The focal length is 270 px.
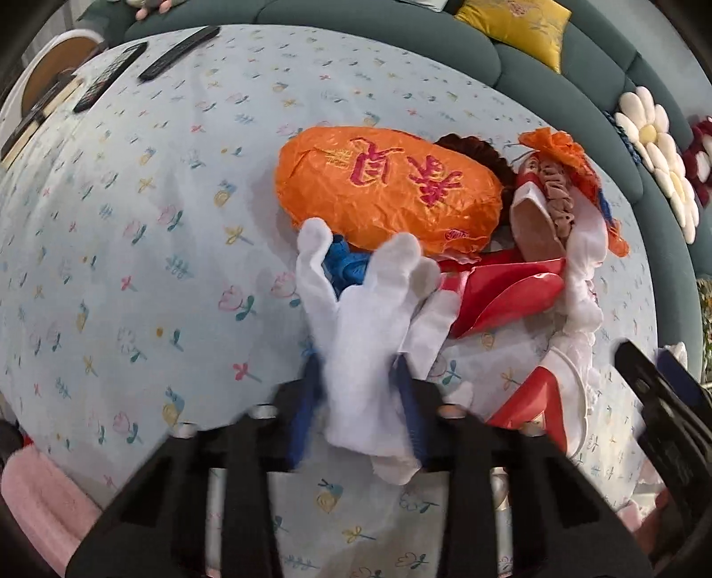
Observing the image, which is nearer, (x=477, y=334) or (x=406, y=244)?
(x=406, y=244)

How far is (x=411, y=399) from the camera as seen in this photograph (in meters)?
0.086

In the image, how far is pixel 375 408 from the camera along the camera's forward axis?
0.338 ft

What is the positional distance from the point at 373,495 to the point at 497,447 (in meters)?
0.096

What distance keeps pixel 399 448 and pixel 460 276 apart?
0.087 m

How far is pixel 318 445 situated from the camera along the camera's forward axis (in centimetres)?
12.6

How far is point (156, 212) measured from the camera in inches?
5.75

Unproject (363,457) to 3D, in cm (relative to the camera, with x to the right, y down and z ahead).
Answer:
(0.4, 9.1, 12.8)

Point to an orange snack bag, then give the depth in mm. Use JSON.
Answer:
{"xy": [387, 187], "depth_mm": 137}

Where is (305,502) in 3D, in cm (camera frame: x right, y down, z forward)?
(-2.8, 11.7, 11.4)

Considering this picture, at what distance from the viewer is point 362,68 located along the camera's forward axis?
0.235m

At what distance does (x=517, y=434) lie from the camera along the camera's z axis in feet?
0.215

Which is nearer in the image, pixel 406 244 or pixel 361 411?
pixel 361 411

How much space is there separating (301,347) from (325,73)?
0.270m

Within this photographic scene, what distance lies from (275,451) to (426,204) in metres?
0.133

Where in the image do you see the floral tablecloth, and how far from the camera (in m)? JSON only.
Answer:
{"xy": [134, 222], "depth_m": 0.140}

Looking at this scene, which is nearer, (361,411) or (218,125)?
(361,411)

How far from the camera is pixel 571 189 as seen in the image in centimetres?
13.6

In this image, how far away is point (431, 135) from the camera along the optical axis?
214 mm

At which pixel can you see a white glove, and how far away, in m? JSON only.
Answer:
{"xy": [365, 320], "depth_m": 0.115}
